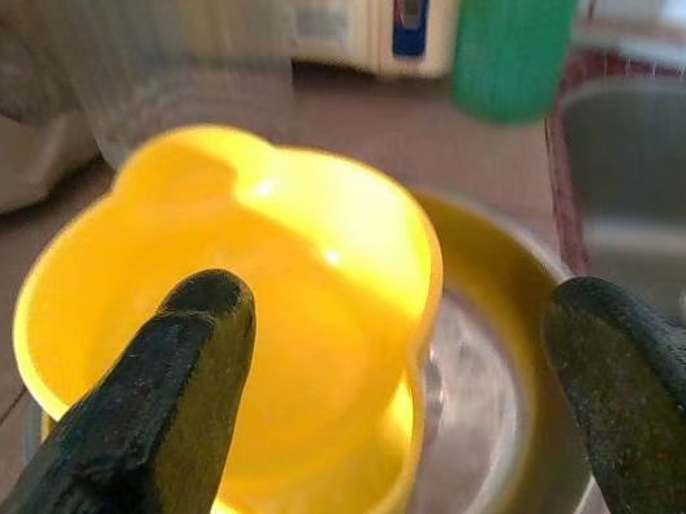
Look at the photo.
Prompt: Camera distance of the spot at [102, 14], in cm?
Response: 18.6 cm

